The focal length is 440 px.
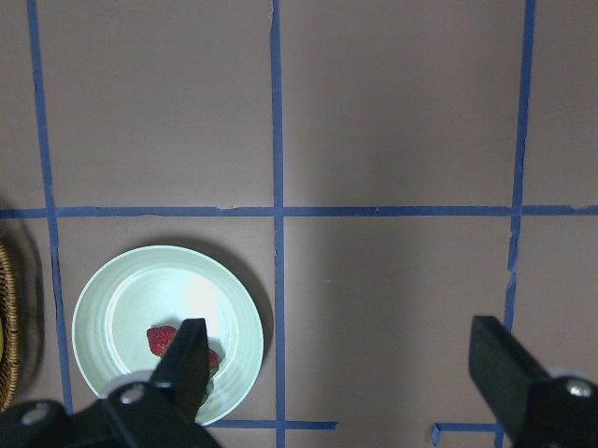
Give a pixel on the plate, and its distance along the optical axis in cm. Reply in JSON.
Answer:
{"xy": [118, 313], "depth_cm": 45.9}

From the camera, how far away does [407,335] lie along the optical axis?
457 millimetres

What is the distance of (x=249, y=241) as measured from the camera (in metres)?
0.449

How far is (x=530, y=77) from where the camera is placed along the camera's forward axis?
413 millimetres

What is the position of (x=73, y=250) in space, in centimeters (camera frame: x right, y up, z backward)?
(-24.5, -3.0, -45.8)

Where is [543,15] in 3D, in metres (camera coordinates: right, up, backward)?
(0.220, 0.192, -0.404)

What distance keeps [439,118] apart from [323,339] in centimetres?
25.4

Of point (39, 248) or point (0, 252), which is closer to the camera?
point (0, 252)

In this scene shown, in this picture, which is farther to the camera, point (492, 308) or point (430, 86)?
point (492, 308)

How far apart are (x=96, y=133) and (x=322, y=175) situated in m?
0.231

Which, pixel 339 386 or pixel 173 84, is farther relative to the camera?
pixel 339 386

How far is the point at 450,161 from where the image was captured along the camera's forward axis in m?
0.429

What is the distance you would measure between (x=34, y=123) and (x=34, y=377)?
0.909 feet

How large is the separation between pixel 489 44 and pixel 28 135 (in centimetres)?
46.2

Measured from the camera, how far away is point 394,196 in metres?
0.436

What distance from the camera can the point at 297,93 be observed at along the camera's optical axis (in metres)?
0.425

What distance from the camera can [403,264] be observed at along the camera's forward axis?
0.446 meters

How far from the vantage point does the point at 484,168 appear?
428 millimetres
